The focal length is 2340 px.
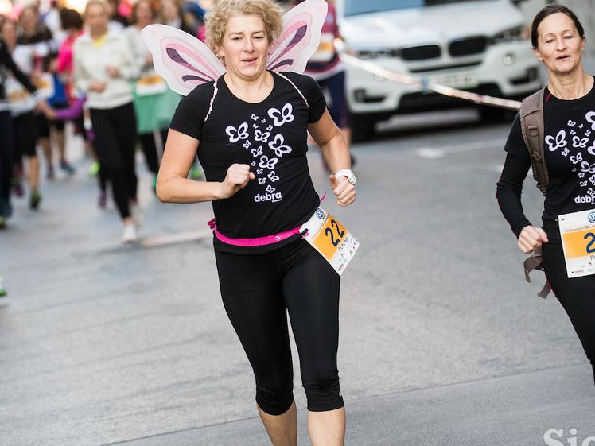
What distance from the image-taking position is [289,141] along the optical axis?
815cm

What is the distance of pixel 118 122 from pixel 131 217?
87 centimetres

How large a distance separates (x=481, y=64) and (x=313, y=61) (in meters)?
4.72

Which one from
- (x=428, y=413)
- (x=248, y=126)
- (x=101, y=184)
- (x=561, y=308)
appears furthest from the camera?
(x=101, y=184)

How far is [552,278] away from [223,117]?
129 cm

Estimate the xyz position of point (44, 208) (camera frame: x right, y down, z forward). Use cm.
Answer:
(-290, -16, 2679)

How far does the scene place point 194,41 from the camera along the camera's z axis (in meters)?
8.53

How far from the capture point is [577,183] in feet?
26.6

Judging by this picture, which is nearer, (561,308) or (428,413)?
(428,413)

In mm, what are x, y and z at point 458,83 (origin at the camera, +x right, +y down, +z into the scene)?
(1948, -1693, 28276)

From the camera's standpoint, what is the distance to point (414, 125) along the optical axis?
3224 cm

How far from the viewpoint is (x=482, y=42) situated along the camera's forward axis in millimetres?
28247

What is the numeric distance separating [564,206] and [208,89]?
4.28 ft

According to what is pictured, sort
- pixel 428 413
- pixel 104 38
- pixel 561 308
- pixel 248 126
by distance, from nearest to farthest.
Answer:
pixel 248 126 < pixel 428 413 < pixel 561 308 < pixel 104 38

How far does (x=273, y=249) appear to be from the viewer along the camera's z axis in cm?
811

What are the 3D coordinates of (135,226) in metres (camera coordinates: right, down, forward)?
(-1.45, 0.04, 21.05)

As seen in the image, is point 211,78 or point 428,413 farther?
point 428,413

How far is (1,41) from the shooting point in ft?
81.7

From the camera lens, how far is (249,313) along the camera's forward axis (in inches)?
323

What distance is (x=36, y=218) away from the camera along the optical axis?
25543 millimetres

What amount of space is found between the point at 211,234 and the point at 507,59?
9.34 m

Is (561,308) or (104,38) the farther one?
(104,38)

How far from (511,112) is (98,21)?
431 inches
